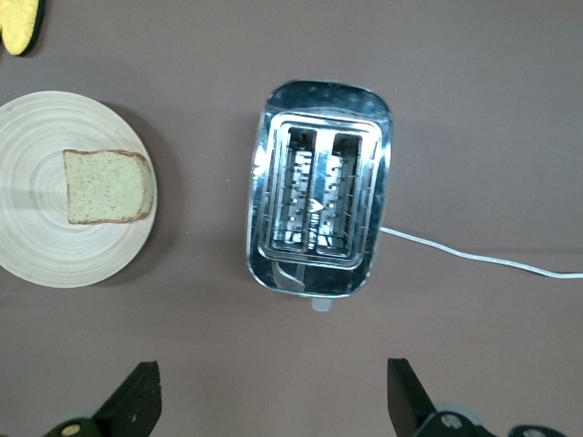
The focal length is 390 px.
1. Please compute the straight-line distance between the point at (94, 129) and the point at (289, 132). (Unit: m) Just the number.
0.336
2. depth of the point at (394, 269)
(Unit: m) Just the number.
0.623
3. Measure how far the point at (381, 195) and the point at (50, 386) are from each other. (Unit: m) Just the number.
0.652
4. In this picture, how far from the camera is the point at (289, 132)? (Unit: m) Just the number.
0.457
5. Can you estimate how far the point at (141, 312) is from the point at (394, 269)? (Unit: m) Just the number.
0.428
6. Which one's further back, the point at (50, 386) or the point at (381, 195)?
point at (50, 386)
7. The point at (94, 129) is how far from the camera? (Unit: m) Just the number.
0.600
